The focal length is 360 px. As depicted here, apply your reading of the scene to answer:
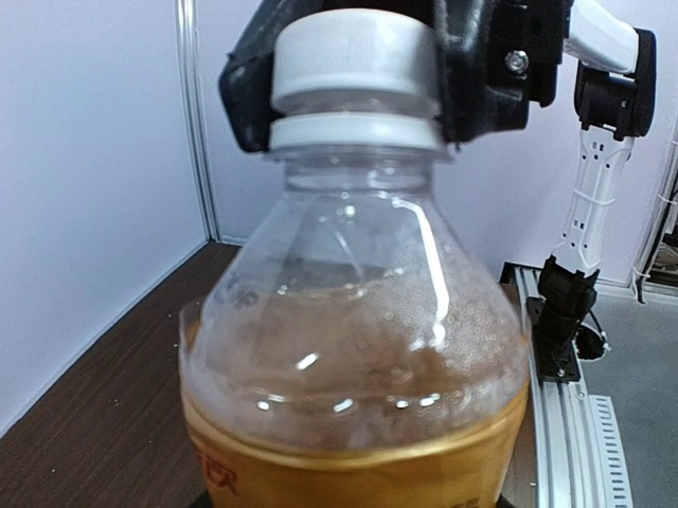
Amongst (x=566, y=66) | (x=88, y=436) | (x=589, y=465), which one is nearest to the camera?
(x=589, y=465)

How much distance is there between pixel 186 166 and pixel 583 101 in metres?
0.78

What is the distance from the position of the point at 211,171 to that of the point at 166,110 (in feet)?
0.63

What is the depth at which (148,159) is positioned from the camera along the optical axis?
62.9 cm

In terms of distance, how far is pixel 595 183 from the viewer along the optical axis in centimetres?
35.4

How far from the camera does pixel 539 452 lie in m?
0.35

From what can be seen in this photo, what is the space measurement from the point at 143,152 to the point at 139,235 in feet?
0.55

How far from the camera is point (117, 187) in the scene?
22.09 inches

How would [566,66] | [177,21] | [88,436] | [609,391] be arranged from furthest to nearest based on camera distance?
[177,21]
[566,66]
[609,391]
[88,436]

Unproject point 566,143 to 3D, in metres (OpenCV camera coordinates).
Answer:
(0.413, -0.231, 0.562)

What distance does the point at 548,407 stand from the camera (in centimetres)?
40.5

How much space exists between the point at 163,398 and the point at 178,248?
42.2cm

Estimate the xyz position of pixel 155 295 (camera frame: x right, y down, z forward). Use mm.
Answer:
(-383, 61, 636)

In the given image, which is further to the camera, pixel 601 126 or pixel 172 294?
pixel 172 294

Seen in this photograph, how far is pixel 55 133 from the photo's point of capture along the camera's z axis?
40.9cm

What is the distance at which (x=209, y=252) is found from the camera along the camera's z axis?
2.570 ft

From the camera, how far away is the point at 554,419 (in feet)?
1.27

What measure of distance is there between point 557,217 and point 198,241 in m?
0.82

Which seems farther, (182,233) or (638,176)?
(182,233)

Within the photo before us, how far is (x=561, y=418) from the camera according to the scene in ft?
1.27

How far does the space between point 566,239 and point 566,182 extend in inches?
10.29

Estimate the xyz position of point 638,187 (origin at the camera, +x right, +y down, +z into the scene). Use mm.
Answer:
(566, -151, 525)

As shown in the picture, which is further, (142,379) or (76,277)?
(76,277)
